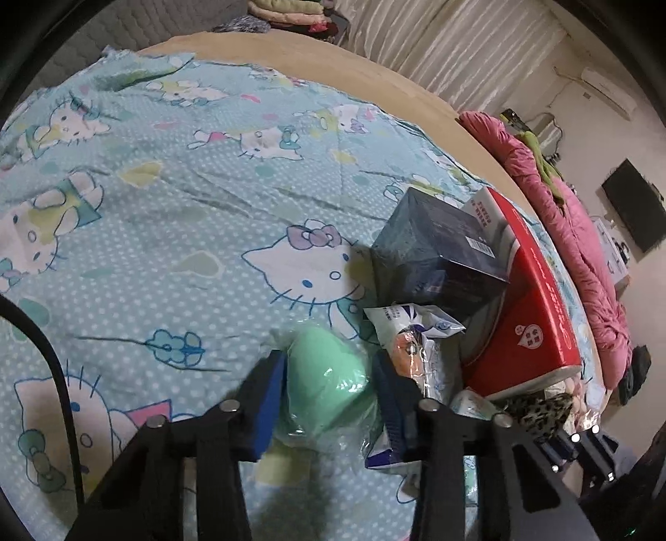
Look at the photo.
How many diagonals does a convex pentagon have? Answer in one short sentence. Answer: A convex pentagon has five diagonals.
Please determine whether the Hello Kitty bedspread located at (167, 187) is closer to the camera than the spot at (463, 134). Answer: Yes
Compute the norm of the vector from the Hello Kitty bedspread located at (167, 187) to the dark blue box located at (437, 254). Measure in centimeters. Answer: 18.4 cm
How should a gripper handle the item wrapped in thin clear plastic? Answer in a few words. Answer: Grip gently, avoid tearing the wrapper
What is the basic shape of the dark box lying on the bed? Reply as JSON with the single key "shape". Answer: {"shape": "cuboid"}
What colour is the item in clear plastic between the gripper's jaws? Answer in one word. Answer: Green
